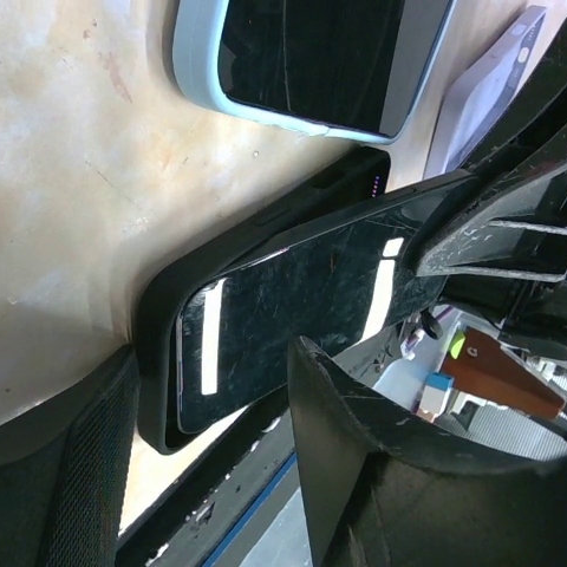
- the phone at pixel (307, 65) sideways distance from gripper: 0.026 meters right
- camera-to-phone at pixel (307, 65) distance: 0.140 meters
